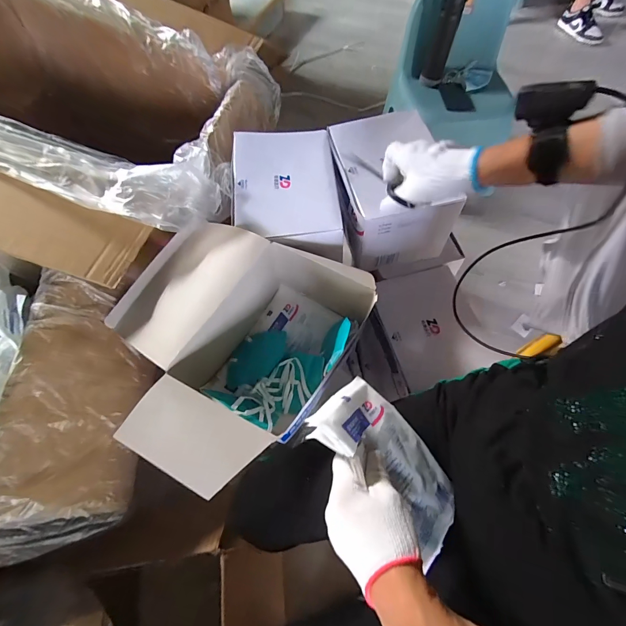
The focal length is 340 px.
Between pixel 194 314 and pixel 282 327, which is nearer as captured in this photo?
pixel 194 314

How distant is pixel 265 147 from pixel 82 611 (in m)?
0.796

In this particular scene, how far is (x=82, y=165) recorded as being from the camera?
0.602 metres

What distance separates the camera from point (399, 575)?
0.267 metres

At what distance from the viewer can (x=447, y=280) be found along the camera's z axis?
76.3 cm

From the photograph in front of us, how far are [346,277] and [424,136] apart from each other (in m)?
0.408

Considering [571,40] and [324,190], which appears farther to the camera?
[571,40]

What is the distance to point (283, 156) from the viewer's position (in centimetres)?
67.9

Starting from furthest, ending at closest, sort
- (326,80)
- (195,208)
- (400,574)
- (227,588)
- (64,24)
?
(326,80) → (64,24) → (195,208) → (227,588) → (400,574)

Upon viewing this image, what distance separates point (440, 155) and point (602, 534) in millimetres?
430

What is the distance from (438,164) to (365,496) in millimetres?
413

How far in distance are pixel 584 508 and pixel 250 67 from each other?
3.419ft

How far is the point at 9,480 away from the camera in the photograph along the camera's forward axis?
44.4 centimetres

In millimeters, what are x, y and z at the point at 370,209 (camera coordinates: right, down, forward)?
(100, -182, 603)

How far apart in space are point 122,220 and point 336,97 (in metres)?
1.517

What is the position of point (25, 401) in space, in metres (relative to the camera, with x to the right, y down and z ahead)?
(-0.401, 0.122, 0.481)

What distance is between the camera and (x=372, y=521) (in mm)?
294

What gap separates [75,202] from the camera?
565 millimetres

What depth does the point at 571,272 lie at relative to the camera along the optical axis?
21.79 inches

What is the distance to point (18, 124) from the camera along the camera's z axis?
588mm

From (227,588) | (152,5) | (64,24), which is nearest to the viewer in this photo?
(227,588)

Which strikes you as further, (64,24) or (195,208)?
(64,24)

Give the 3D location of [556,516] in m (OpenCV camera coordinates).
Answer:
(0.203, 0.169, 0.286)
